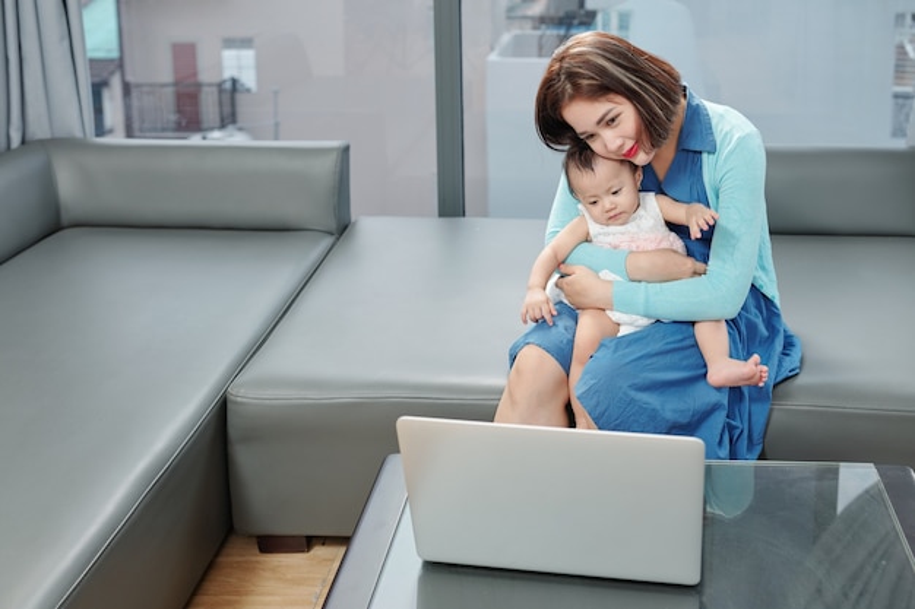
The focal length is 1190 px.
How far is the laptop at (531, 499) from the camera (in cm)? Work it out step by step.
Endpoints: (405, 487), (704, 511)
True span ~ 35.1 cm
Span in pixels = sqrt((704 - 405)**2 + (511 - 487)**2) = 300 px
Distance from the camera = focal length * true span / span in pixels = 1190 * 35.1 / 300 = 139.2 cm
